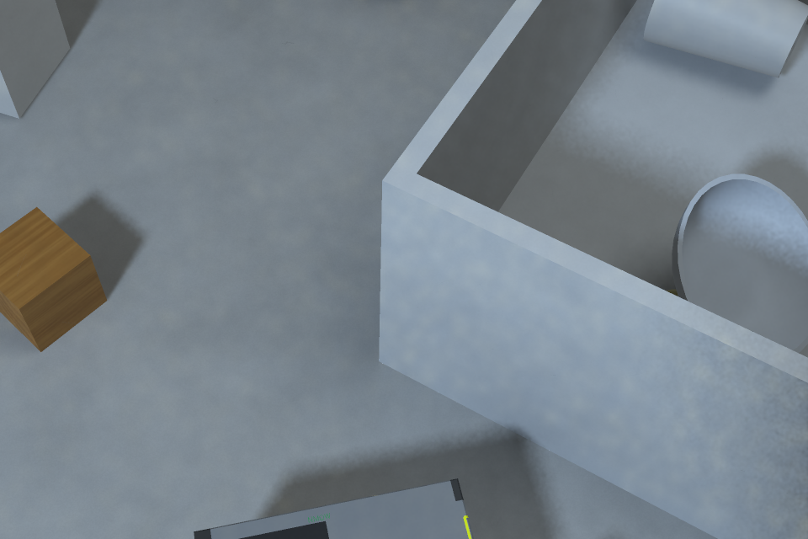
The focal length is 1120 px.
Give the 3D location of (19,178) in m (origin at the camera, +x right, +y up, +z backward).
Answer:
(-0.243, 0.058, -0.706)

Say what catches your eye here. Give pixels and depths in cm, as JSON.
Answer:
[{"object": "cube", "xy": [45, 280], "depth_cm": 60.9}]

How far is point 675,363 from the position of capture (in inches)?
19.20

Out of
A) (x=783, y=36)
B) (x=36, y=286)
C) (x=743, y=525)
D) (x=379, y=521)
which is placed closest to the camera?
(x=379, y=521)

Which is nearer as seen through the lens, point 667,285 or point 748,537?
point 748,537

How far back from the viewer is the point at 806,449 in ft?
1.59

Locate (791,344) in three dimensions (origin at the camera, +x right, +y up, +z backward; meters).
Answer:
(0.211, -0.041, -0.608)

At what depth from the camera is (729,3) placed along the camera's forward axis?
2.362ft

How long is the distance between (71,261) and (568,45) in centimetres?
31.4

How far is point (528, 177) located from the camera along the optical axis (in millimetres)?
714

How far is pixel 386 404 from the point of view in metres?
0.63

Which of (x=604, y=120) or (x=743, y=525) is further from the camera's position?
(x=604, y=120)

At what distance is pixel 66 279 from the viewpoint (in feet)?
2.02

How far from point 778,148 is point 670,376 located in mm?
296

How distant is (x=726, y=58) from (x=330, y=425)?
0.36m

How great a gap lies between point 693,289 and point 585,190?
0.398 ft

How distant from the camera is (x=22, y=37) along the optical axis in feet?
2.31

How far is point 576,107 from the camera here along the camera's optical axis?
0.75m
